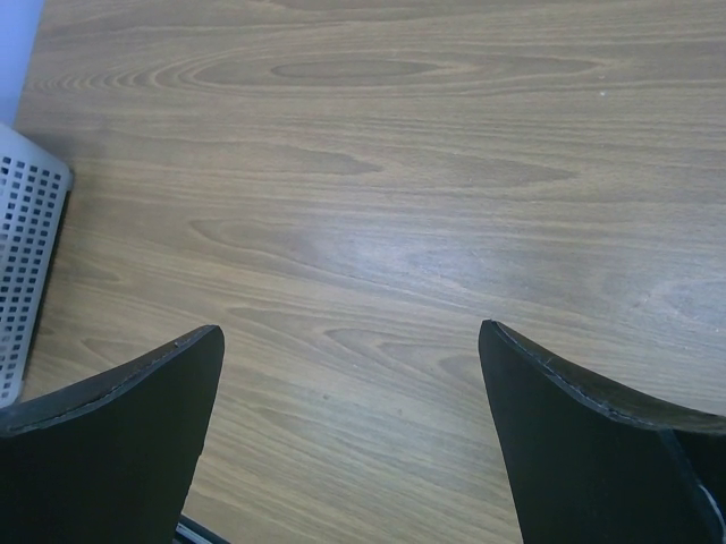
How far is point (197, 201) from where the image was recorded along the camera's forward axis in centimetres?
41.4

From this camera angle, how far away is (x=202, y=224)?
0.407m

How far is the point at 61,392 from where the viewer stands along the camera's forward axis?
89mm

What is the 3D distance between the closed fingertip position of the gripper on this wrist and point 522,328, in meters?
0.167

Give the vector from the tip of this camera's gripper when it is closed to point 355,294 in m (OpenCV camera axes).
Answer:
(-0.002, -0.005, 0.183)

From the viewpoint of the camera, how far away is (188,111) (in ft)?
1.424

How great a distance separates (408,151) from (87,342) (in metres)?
0.377

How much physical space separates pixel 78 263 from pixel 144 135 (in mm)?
156

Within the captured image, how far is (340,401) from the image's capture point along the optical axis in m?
0.327

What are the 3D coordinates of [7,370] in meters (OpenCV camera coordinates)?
(-0.380, 0.101, 0.470)

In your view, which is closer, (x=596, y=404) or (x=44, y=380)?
(x=596, y=404)

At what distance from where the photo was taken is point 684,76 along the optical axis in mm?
259

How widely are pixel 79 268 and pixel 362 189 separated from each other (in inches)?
13.28

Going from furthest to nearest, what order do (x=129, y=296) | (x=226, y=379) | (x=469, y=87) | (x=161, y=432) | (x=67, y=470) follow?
(x=129, y=296) > (x=226, y=379) > (x=469, y=87) > (x=161, y=432) > (x=67, y=470)

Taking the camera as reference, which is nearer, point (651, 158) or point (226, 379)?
point (651, 158)

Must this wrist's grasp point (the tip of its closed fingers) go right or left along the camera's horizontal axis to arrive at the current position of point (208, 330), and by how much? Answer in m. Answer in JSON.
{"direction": "left", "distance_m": 0.043}

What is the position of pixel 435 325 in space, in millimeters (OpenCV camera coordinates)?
(47, 34, 304)

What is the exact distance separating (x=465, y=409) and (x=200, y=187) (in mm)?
302

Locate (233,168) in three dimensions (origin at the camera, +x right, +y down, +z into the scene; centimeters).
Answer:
(-11.8, -9.6, 40.0)

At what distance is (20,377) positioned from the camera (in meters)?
0.488

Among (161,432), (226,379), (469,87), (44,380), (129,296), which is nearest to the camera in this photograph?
(161,432)

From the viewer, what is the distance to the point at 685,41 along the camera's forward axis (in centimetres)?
26.1

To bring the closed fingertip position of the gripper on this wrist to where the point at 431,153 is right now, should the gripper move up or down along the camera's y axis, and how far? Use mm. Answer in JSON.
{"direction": "up", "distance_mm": 106}

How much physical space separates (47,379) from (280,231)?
33.0 cm

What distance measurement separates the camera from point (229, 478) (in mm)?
360

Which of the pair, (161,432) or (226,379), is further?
(226,379)

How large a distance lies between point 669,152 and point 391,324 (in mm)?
200
